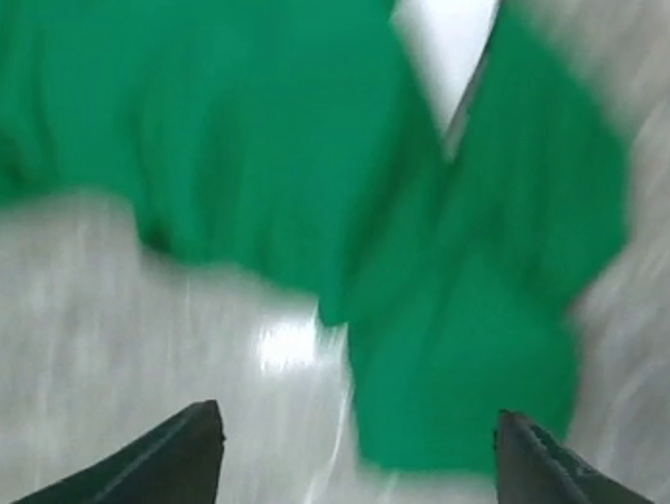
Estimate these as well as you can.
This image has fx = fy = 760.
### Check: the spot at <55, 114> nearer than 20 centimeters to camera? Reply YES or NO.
NO

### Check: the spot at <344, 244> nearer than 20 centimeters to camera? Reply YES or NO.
NO

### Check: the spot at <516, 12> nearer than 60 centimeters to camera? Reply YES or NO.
YES

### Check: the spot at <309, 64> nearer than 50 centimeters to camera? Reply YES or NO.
YES

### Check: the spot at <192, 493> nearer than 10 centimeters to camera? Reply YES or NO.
NO

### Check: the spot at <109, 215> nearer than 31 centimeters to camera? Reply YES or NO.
NO

